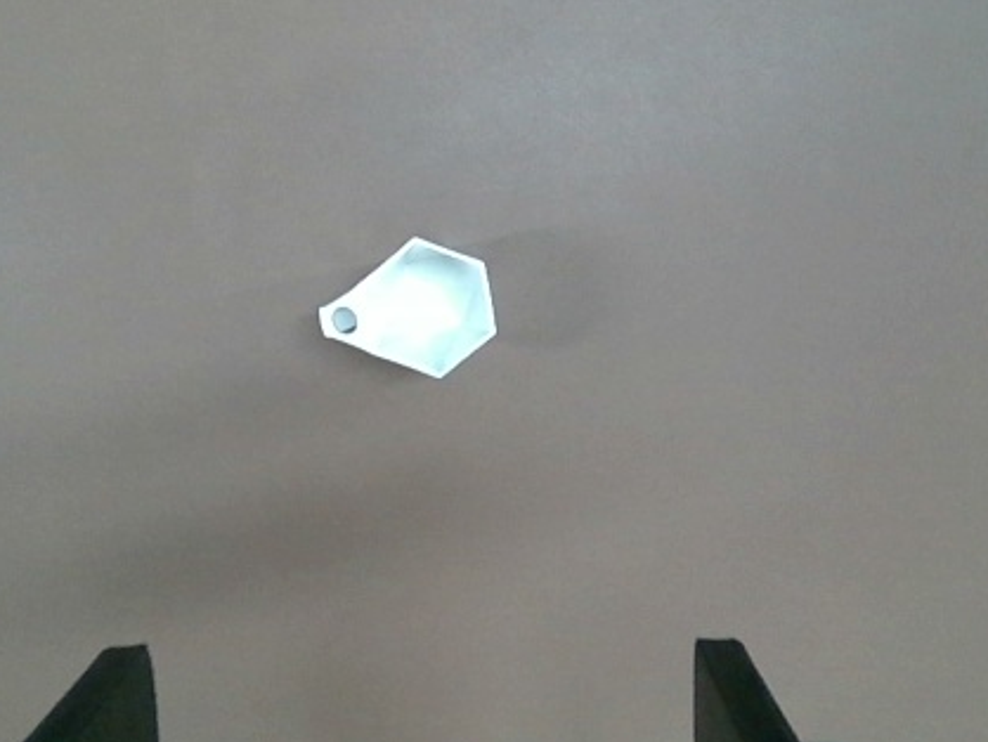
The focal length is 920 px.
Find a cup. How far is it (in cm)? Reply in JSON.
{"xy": [414, 306], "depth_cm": 65.6}
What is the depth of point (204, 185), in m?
0.650
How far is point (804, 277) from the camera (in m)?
0.658
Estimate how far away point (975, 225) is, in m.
0.652
